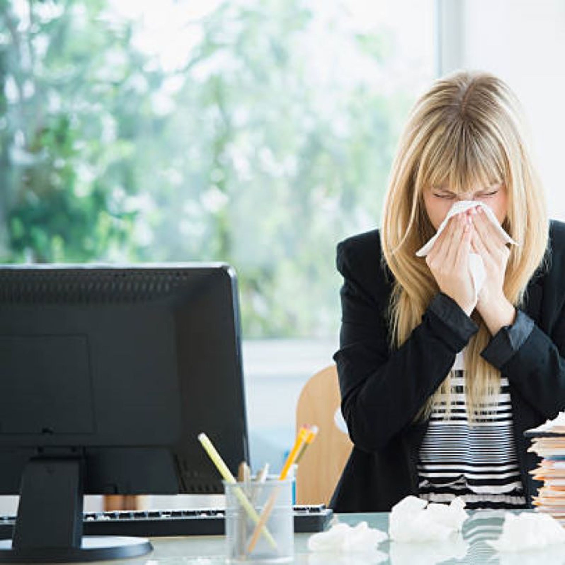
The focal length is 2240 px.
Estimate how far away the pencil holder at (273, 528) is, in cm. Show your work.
Edge pixels: (267, 477), (267, 563)
True size across the line of sight ≈ 10.2 cm
Size in pixels = 563 − 477 = 86 px
Distance = focal length × true size ÷ size in pixels = 2240 × 10.2 ÷ 86 = 265.7 cm
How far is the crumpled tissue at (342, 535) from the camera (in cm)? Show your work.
Edge pixels: (308, 539), (387, 536)
True size across the line of sight ≈ 9.9 cm
Size in pixels = √((387 − 308)² + (539 − 536)²) = 79 px
Distance = focal length × true size ÷ size in pixels = 2240 × 9.9 ÷ 79 = 280.7 cm
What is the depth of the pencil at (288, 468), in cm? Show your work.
Edge pixels: (312, 425), (249, 552)
True size across the line of sight ≈ 16.9 cm
Size in pixels = √((312 − 249)² + (552 − 425)²) = 142 px
Distance = focal length × true size ÷ size in pixels = 2240 × 16.9 ÷ 142 = 266.6 cm
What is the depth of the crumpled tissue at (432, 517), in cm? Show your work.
Edge pixels: (388, 517), (468, 517)
True size across the line of sight ≈ 10.1 cm
Size in pixels = 468 − 388 = 80 px
Distance = focal length × true size ÷ size in pixels = 2240 × 10.1 ÷ 80 = 282.8 cm
